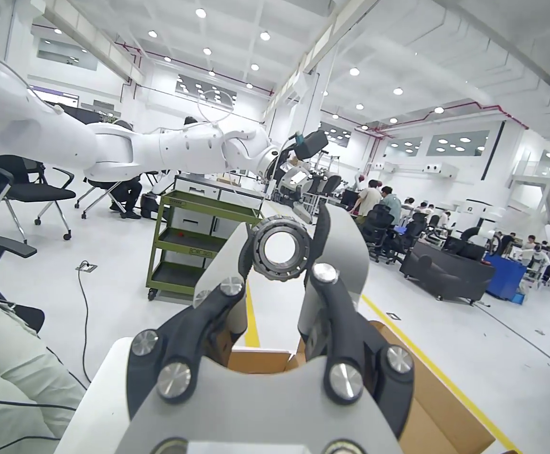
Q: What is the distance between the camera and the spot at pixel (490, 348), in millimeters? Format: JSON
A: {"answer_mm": 2121}
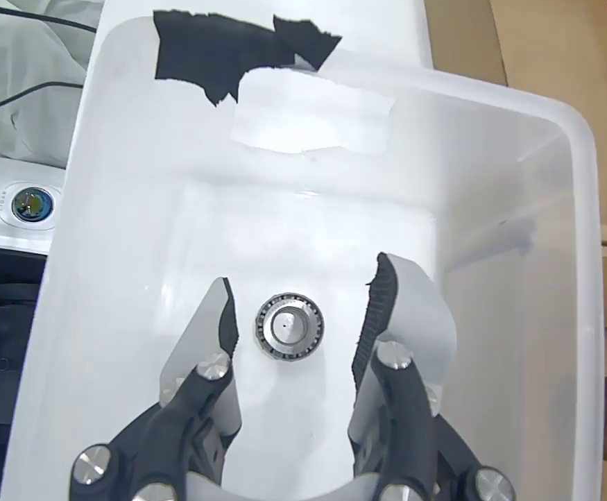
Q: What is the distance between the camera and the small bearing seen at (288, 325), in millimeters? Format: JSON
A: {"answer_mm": 189}
